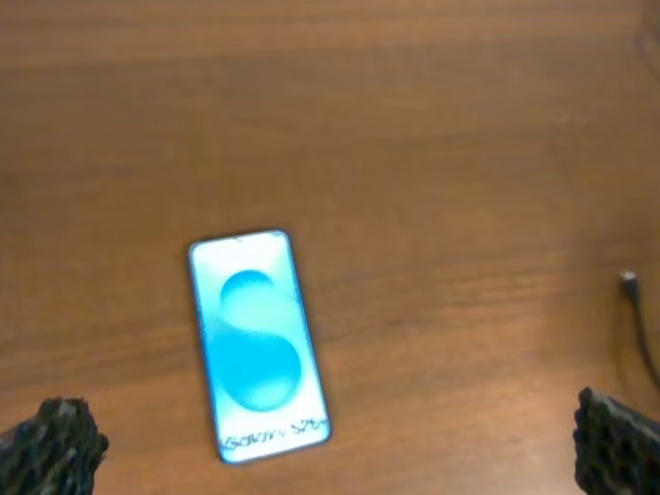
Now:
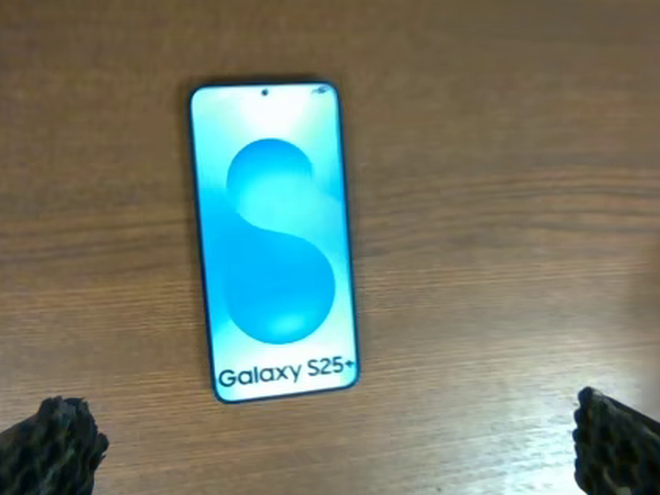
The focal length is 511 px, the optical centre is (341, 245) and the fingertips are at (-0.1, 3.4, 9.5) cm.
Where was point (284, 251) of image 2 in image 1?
[262, 343]
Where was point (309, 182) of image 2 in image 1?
[275, 295]
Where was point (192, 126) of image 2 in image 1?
[192, 269]
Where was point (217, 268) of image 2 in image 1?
[216, 361]
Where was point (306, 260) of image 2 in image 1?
[278, 348]
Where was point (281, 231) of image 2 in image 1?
[259, 330]
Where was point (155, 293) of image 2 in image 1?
[173, 387]
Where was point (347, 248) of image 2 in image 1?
[308, 337]
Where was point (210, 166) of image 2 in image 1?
[207, 293]
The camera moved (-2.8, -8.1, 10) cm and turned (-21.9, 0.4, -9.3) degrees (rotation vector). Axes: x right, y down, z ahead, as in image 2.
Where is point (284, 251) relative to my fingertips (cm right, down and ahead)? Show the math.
Same point in image 1: (262, 343)
Lens distortion: small
Corrected for the turn = (262, 343) rotated by (21.9, -0.4, 9.3) degrees = (259, 132)
Disparity in y = 132 − 251 = -119 px
Pixels from centre = 132 − 245 = -113 px
Depth = (focal length × move down − pixels from centre × move ahead) ÷ disparity = (511 × (-8.1) − (-113) × 10) ÷ (-119) = (-4139.1 − (-1130)) ÷ (-119) = -3009.1 ÷ (-119) = 25.3 cm
Right of the camera = (x − centre x) × depth ÷ focal length = (284 − 341) × 25.3 ÷ 511 = -2.8 cm
Down from the camera = (y − centre y) × depth ÷ focal length = (251 − 245) × 25.3 ÷ 511 = 0.3 cm
From the fingertips = (right, down, depth) − fingertips = (-2.8, 0.3, 25.3) − (-0.1, 3.4, 9.5) = (-2.7, -3.1, 15.8) cm
Between the fingers? no
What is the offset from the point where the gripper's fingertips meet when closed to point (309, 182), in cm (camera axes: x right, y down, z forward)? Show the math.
Same point in image 1: (275, 295)
Lens distortion: small
Corrected for the turn = (275, 295) rotated by (21.9, -0.4, 9.3) degrees = (277, 84)
Disparity in y = 84 − 182 = -98 px
Pixels from centre = 84 − 245 = -161 px
Depth = (focal length × move down − pixels from centre × move ahead) ÷ disparity = (511 × (-8.1) − (-161) × 10) ÷ (-98) = (-4139.1 − (-1610)) ÷ (-98) = -2529.1 ÷ (-98) = 25.8 cm
Right of the camera = (x − centre x) × depth ÷ focal length = (309 − 341) × 25.8 ÷ 511 = -1.6 cm
Down from the camera = (y − centre y) × depth ÷ focal length = (182 − 245) × 25.8 ÷ 511 = -3.2 cm
From the fingertips = (right, down, depth) − fingertips = (-1.6, -3.2, 25.8) − (-0.1, 3.4, 9.5) = (-1.5, -6.6, 16.3) cm
Between the fingers? no
